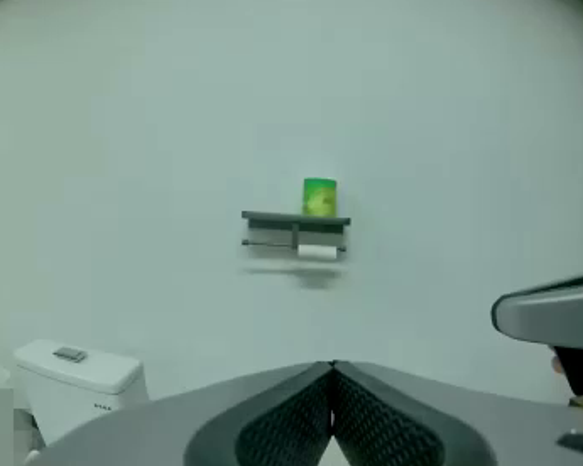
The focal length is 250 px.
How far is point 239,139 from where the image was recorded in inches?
29.45

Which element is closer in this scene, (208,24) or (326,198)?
(326,198)

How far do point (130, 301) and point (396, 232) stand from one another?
2.900 ft

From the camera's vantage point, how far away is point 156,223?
766 mm

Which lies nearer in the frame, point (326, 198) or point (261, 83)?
point (326, 198)

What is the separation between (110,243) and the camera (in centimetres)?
77.4

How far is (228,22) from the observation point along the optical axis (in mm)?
732

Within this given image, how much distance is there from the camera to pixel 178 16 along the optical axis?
0.735m

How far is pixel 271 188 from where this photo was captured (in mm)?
752

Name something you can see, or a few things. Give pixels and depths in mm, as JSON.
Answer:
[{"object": "holder", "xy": [296, 223], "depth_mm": 672}]

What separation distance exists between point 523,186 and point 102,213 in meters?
1.489

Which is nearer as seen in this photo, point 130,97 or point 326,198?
point 326,198

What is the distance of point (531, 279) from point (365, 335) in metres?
0.704

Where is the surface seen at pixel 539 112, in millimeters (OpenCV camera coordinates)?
(995, -511, 687)

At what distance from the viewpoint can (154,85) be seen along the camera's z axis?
74.9 centimetres

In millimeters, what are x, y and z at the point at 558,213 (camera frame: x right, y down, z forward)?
(1076, -82, 700)

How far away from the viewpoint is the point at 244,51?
2.412ft

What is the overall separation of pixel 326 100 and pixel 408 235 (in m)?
0.496
